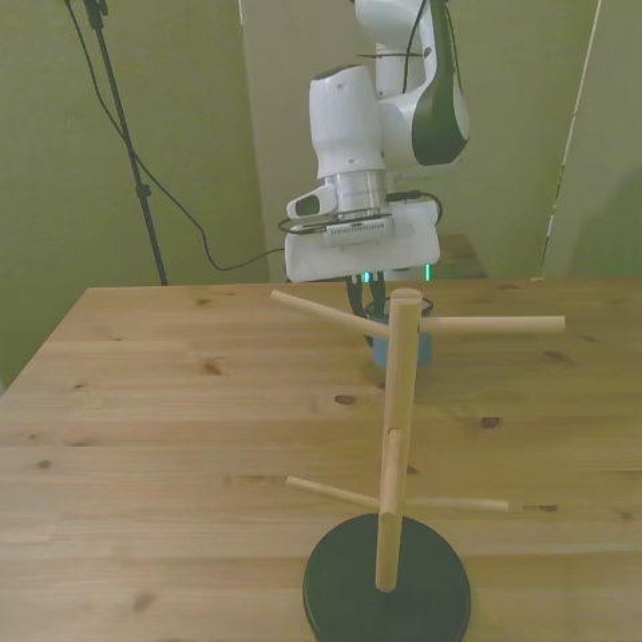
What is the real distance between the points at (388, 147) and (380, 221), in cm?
10.3
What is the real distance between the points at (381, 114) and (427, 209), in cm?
13.8
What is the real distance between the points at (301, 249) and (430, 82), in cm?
26.9
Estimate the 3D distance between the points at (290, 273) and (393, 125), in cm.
23.0
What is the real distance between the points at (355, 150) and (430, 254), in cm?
15.8
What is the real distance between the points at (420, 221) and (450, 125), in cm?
12.1
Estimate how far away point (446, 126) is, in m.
0.643
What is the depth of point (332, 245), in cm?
67.1
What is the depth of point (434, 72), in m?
0.675
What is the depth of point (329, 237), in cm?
67.2
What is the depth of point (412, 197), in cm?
66.5
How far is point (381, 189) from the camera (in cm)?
64.6
